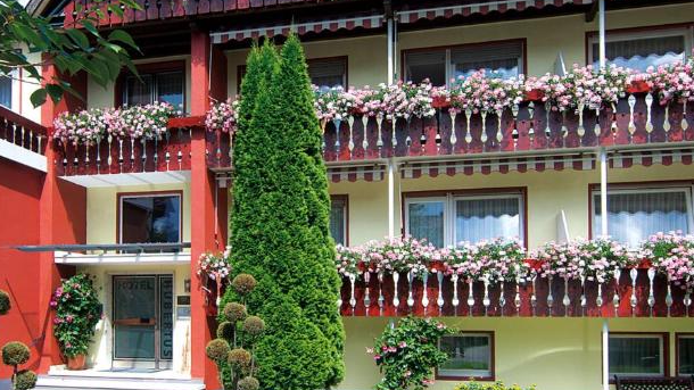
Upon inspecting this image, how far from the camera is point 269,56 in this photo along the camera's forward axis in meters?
14.4

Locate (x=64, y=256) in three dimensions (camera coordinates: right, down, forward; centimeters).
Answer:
(-586, 128, 1777)

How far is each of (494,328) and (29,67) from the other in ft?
40.8

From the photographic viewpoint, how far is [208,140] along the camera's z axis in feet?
55.1

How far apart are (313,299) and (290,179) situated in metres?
1.95

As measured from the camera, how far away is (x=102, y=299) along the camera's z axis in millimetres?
18672

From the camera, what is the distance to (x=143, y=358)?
1851 centimetres

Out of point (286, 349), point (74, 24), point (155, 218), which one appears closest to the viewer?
point (74, 24)

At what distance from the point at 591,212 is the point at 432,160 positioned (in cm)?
304

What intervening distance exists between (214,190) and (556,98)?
6.74m

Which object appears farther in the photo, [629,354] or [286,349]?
[629,354]

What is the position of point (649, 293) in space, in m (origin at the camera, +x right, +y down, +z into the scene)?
(4.78, 1.56, 14.34)

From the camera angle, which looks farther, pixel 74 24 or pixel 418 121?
pixel 418 121

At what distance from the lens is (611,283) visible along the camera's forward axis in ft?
47.6

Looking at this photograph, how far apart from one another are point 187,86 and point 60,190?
137 inches

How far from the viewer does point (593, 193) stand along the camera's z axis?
648 inches

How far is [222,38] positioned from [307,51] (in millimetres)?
2033

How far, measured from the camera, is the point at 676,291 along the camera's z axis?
1433 centimetres

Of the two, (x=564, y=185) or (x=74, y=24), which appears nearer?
(x=74, y=24)

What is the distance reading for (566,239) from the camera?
1567 cm

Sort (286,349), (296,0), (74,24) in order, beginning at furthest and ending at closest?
(296,0) → (286,349) → (74,24)

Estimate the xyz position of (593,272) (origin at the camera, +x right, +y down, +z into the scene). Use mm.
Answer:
(3938, 1228, 14418)

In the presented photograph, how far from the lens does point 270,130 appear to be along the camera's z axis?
46.6 ft
